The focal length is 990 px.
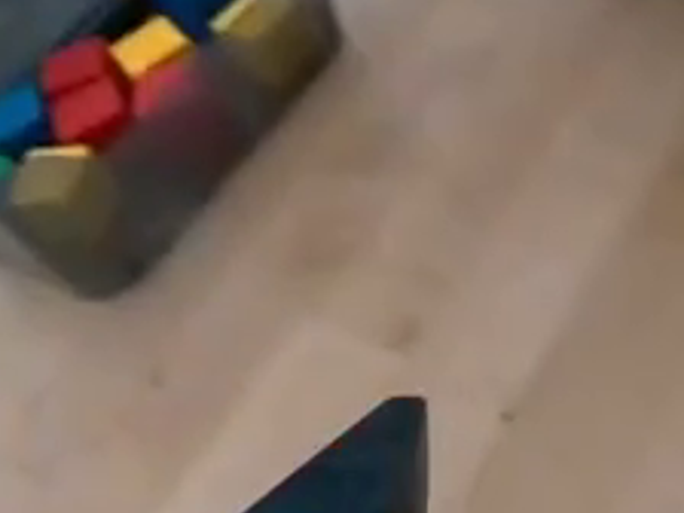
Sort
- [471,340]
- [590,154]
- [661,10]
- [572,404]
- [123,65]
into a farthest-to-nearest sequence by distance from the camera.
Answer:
[123,65]
[661,10]
[590,154]
[471,340]
[572,404]

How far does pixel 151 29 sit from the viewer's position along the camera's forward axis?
47.3 centimetres

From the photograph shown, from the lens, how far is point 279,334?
0.38 m

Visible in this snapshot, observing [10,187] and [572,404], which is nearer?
[572,404]

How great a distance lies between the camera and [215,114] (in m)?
0.43

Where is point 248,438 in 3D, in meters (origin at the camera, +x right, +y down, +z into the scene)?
(-0.032, 0.064, 0.356)

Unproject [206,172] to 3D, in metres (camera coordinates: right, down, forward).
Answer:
(-0.056, -0.036, 0.438)

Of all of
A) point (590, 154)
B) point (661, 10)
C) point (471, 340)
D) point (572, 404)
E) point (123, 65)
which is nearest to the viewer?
point (572, 404)

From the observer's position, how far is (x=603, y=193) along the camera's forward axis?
0.37 m

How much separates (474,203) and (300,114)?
0.11 m

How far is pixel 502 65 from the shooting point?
17.07 inches

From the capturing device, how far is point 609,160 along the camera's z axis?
0.38 m

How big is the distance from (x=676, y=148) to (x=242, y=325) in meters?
0.18

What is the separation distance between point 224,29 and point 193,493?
0.22 metres

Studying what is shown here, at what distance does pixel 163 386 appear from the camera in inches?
15.12

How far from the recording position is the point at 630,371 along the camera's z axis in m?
0.32

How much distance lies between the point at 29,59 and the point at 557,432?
341mm

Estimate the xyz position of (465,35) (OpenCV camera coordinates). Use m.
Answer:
(0.058, -0.102, 0.454)

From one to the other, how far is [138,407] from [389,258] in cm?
10.9

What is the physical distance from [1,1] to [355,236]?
22.4 centimetres

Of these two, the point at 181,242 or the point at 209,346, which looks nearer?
the point at 209,346

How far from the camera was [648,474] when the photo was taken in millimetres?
295
